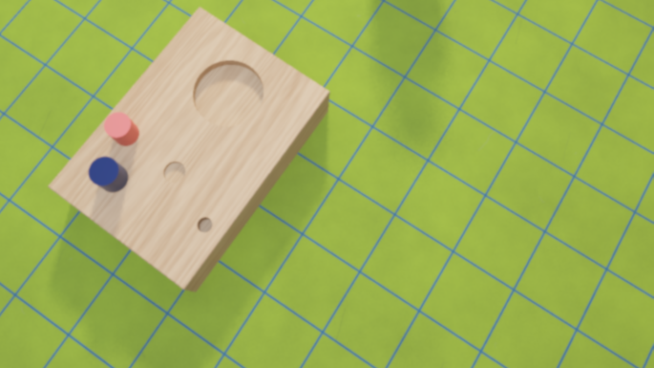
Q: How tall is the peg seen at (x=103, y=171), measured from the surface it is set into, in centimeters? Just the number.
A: 2
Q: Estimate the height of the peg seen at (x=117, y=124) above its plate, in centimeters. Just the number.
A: 2
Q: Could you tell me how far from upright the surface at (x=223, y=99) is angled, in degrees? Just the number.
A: 90
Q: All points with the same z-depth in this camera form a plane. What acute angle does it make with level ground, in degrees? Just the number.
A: 12
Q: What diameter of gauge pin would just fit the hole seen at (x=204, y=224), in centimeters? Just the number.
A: 1
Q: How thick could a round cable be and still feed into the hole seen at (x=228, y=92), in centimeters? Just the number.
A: 4
